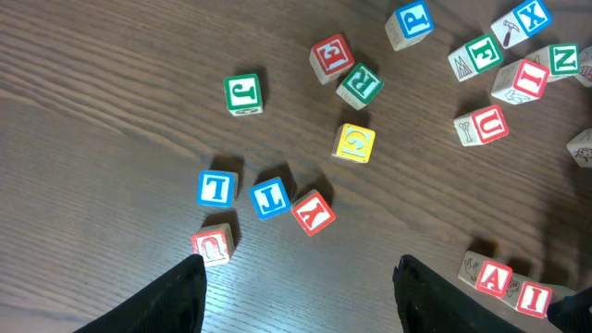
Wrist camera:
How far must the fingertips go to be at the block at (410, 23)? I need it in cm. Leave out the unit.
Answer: 26.2
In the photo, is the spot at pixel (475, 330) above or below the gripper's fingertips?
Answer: below
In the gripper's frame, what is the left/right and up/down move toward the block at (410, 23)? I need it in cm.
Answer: 10.2 right, 6.9 up
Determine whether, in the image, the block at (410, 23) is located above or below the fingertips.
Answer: above
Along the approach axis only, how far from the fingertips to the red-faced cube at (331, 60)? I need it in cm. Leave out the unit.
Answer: 21.3
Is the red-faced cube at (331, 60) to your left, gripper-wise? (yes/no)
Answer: no
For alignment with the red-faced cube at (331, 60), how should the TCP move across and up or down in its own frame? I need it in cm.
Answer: 3.0 right, 3.9 up
